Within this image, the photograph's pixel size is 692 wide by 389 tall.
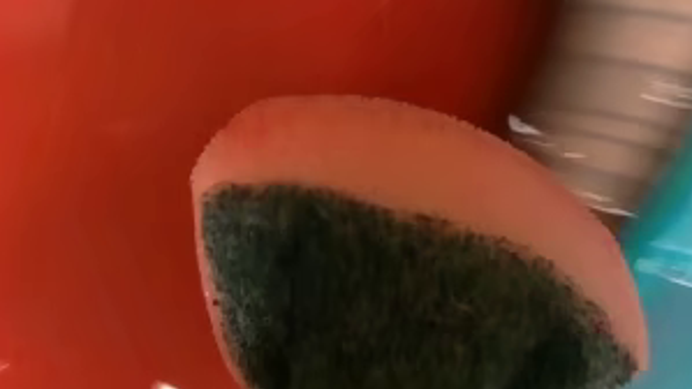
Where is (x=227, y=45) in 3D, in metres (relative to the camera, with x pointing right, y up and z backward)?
(-0.032, 0.040, -0.204)

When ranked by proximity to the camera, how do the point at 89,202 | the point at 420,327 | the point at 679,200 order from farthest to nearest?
the point at 89,202 → the point at 679,200 → the point at 420,327

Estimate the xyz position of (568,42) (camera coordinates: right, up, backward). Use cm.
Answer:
(5.6, 3.8, -18.9)

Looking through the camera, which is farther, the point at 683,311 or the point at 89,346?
the point at 89,346

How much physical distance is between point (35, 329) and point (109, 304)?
28 millimetres

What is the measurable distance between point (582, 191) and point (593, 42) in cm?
3.8

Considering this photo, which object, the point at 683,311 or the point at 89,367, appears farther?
the point at 89,367

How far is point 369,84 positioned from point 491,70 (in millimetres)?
32

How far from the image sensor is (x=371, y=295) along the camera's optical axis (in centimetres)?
8.3

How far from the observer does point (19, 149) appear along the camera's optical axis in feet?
0.729

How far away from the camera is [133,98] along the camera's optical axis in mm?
212

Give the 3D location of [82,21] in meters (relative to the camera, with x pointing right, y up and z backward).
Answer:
(-0.074, 0.048, -0.210)

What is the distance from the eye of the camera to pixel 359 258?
83 mm

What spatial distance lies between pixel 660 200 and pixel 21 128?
0.588ft

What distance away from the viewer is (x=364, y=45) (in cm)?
19.6

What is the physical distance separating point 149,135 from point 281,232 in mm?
138

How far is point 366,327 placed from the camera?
8.3 centimetres

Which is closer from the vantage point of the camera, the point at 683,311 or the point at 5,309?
the point at 683,311

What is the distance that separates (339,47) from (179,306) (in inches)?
3.53

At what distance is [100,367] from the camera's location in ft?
0.762

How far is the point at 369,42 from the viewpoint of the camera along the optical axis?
0.196 meters

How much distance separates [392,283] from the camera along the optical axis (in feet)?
0.271

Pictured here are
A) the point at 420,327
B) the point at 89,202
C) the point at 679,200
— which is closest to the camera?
the point at 420,327
